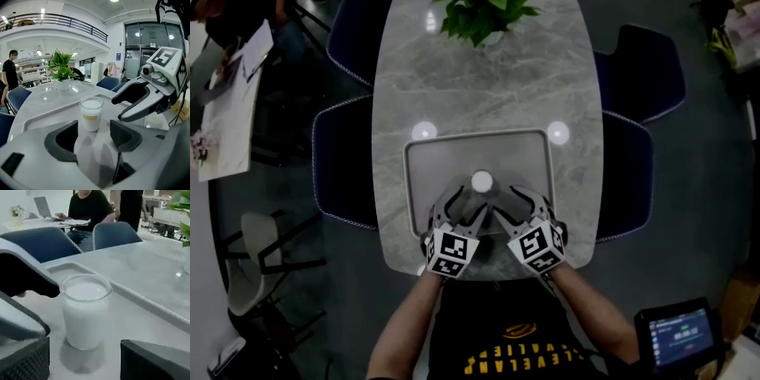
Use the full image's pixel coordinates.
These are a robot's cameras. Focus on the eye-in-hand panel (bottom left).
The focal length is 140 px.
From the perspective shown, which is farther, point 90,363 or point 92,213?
point 92,213

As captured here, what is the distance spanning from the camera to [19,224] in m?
1.106

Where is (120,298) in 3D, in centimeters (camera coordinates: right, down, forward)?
(5.2, 2.8, 28.6)

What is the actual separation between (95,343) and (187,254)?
1.284ft

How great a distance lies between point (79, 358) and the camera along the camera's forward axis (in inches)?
7.04

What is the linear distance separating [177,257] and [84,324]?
0.554 m

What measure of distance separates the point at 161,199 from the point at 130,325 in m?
2.735

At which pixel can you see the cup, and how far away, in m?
[85,310], 0.147 m

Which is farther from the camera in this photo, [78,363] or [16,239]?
[16,239]

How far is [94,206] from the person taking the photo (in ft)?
4.642

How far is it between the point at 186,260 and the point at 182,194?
201 millimetres

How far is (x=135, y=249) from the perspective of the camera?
598mm

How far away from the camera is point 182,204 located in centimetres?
28.1

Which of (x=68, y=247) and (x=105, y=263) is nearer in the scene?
(x=105, y=263)

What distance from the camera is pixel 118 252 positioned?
55.6cm

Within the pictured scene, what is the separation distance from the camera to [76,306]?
0.481ft

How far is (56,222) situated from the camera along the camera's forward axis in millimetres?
1210

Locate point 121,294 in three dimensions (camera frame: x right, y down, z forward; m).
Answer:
(0.055, 0.021, 0.290)
